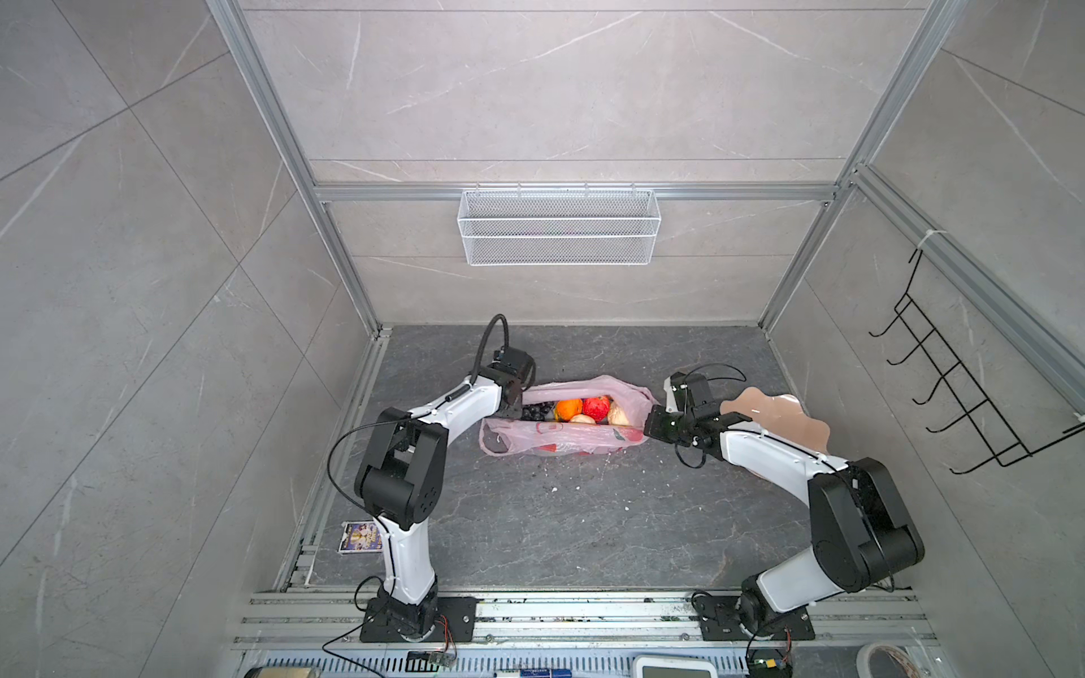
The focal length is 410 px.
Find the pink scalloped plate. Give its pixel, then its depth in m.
(784, 414), 0.994 m
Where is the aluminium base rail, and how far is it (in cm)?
(507, 623), 76.0 cm
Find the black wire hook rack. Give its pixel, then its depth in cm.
(934, 346), 73.9 cm
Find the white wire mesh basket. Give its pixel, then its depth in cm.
(486, 238), 100.7 cm
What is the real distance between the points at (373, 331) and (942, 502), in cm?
138.0
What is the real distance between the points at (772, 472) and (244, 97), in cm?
110.2
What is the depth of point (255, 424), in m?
0.784
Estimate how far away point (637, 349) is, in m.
1.176
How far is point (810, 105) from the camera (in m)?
0.824
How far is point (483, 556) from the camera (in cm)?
82.2
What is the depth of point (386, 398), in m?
1.073
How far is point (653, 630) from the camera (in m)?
0.742
